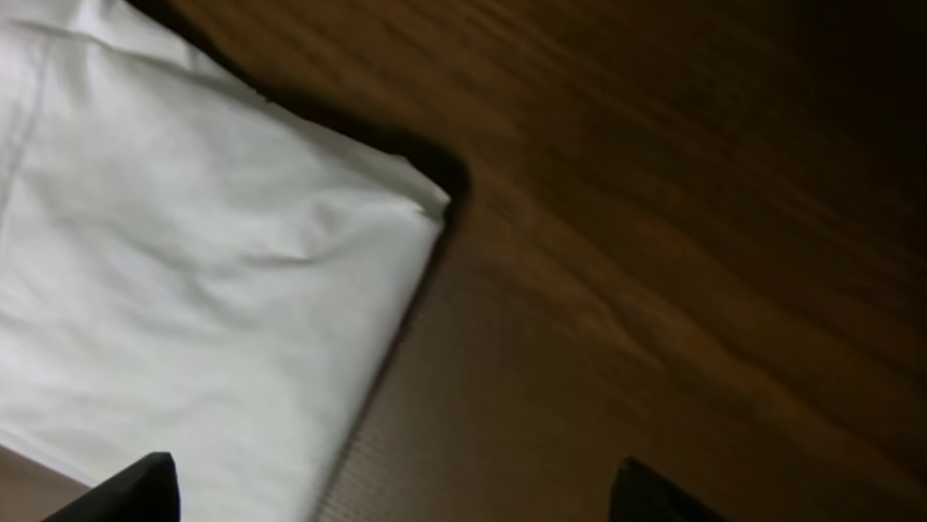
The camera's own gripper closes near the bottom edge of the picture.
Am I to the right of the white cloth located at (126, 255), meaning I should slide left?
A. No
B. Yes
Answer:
B
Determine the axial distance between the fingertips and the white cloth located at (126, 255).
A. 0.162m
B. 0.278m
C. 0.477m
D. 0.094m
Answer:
A
